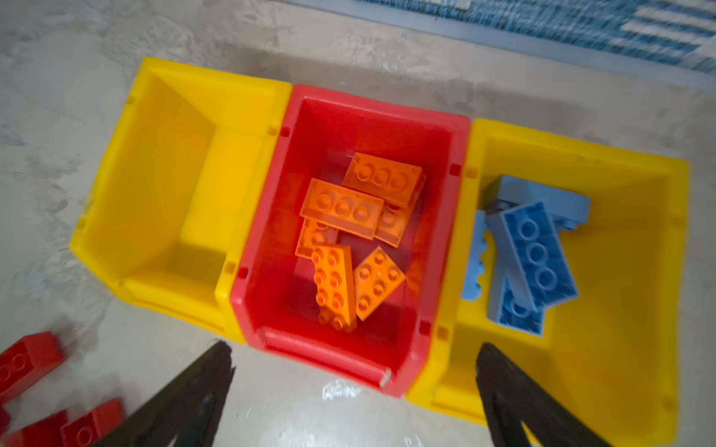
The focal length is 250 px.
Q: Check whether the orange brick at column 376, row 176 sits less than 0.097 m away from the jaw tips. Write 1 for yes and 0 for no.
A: 0
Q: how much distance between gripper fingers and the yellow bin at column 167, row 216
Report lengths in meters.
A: 0.220
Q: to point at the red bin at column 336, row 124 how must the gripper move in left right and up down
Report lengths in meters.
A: 0.010 left and 0.062 up
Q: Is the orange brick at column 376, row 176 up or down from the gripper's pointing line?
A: up
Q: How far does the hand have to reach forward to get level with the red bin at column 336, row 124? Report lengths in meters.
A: 0.140
